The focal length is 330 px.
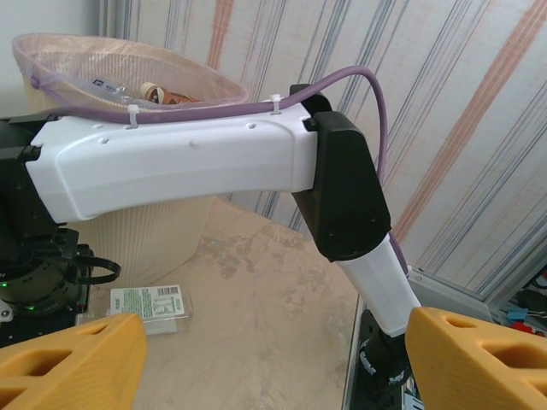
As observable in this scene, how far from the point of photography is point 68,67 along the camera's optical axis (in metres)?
0.466

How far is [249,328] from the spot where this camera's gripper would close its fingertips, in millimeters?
449

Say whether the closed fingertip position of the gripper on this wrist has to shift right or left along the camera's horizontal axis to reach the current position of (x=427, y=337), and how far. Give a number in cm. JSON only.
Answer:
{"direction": "right", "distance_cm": 3.8}

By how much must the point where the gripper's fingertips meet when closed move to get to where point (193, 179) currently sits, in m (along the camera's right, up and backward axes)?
(-0.053, 0.050, -0.134)

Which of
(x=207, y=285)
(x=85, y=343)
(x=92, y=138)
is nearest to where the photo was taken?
(x=85, y=343)

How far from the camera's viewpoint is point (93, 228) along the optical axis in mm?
420

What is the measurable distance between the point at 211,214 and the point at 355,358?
0.393 metres

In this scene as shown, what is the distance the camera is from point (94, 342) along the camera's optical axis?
7.4cm

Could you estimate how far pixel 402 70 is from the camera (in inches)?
24.28

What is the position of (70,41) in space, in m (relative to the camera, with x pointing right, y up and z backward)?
(-0.275, 0.223, -0.454)

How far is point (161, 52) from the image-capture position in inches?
21.14

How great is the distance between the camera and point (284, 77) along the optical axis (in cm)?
69.0

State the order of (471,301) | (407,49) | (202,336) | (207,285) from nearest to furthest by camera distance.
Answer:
(202,336)
(207,285)
(407,49)
(471,301)

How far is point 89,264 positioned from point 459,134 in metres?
0.650

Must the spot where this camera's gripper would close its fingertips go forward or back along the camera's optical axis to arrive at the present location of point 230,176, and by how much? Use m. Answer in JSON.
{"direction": "forward", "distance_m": 0.138}

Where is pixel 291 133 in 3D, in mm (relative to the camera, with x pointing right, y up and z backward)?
(14, 45, -218)

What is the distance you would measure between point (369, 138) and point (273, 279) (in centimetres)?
34.7

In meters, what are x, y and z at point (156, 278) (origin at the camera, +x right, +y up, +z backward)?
(-0.181, -0.121, -0.531)

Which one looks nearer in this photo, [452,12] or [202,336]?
[202,336]

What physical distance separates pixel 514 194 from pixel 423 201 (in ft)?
0.542

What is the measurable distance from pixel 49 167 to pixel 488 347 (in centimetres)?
22.9

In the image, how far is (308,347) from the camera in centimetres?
51.5

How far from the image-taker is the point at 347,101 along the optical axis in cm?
67.1

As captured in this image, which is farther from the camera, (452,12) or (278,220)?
(278,220)

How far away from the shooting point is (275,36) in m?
0.661

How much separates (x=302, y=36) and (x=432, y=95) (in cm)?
27.2

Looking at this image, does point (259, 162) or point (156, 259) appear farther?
point (156, 259)
